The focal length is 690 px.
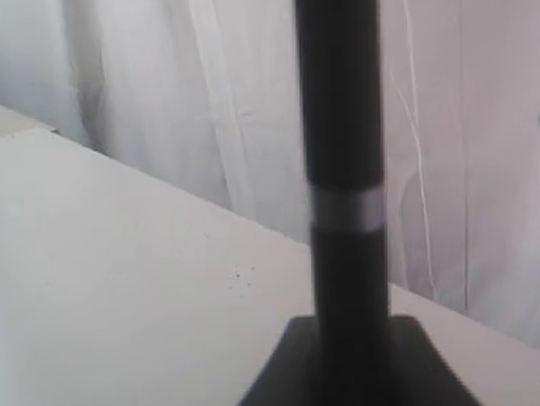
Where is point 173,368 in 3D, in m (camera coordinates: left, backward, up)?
(0.074, -0.552, -0.127)

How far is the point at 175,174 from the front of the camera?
114.8cm

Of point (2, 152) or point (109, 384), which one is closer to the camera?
point (109, 384)

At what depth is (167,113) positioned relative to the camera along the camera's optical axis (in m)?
1.094

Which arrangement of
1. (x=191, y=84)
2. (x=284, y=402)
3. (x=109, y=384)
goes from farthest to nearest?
1. (x=191, y=84)
2. (x=109, y=384)
3. (x=284, y=402)

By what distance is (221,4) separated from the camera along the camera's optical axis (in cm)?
86.0

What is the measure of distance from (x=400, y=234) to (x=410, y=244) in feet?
0.051

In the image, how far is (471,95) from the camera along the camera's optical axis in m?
0.588

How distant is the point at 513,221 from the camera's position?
0.591 meters

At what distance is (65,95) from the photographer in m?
1.436

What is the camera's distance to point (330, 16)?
77mm

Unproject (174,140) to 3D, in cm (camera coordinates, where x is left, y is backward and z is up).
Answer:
(14.8, -110.9, 9.8)

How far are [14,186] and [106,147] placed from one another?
1.315 ft

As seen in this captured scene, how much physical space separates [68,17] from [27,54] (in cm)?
29.3

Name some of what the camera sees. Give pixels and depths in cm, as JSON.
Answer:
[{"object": "brush handle", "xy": [335, 88], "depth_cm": 7.9}]

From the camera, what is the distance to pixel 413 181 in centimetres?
68.5

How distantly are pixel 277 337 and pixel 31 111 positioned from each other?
4.118 feet

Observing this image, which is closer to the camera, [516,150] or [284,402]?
[284,402]
